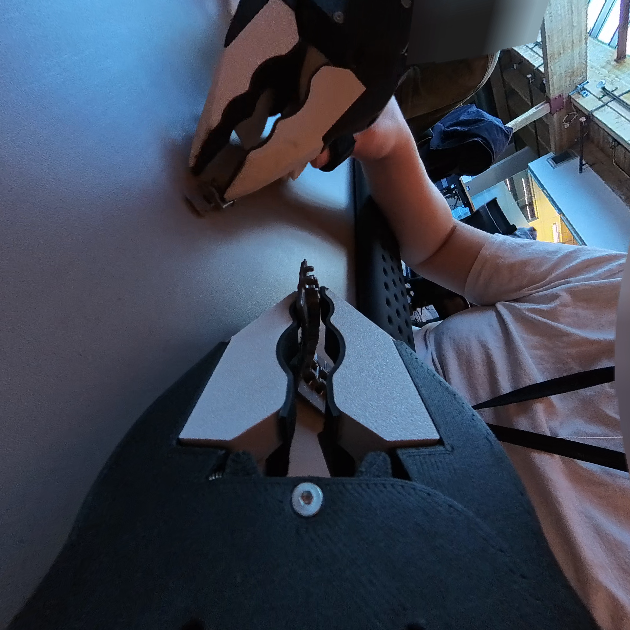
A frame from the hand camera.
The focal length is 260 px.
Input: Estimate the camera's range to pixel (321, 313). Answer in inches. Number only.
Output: 5.1
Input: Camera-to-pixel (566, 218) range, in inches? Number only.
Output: 184.7
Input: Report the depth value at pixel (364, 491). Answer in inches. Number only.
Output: 2.0
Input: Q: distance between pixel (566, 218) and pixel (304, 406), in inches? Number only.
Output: 259.9
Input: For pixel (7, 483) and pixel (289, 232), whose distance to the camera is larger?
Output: pixel (289, 232)
